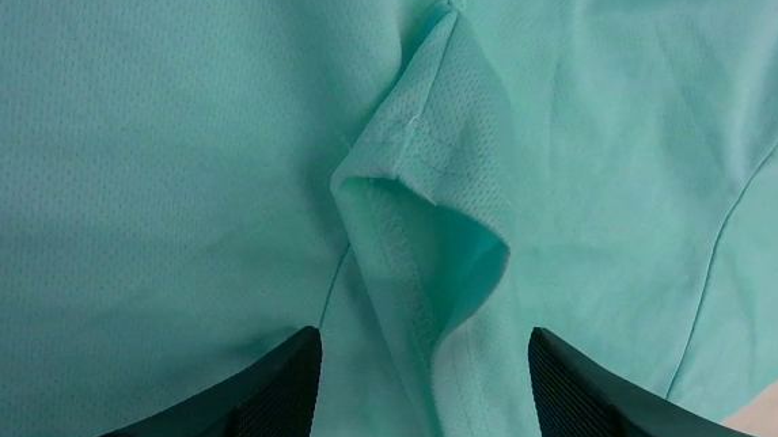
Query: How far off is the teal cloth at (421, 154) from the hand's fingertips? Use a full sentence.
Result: From the end effector fingertips to the teal cloth at (421, 154) it is 53 millimetres.
